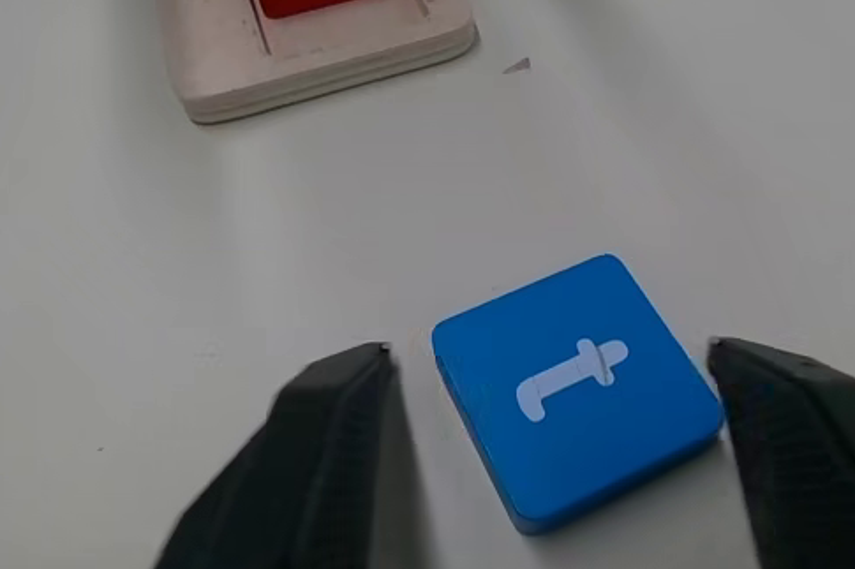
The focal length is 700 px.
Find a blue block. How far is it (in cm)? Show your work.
Pixel: (575, 386)
Edge pixels: (471, 438), (675, 338)
Apparent size = sqrt((675 - 471)^2 + (438 - 338)^2) = 227 px
Actual size: about 3.3 cm
Depth = focal length * actual size / apparent size = 700 * 3.3 / 227 = 10.2 cm
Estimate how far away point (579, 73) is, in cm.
15.2
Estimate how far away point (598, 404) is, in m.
0.098
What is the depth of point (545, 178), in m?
0.136
